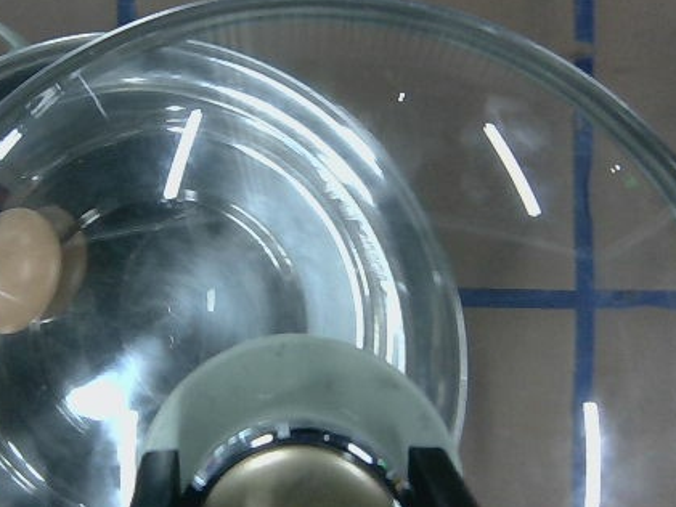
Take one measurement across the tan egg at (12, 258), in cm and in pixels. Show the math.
Actual size ≈ 4.0 cm
Edge pixels: (12, 209), (12, 332)
Size in pixels = 332 − 209 = 123 px
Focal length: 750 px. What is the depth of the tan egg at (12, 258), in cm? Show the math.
Depth = focal length × actual size / size in pixels = 750 × 4.0 / 123 = 24.4 cm
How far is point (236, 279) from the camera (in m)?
0.29
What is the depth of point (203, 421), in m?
0.15
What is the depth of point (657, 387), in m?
0.39
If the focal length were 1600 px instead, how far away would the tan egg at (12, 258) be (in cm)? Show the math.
Depth = focal length × actual size / size in pixels = 1600 × 4.0 / 123 = 52.0 cm
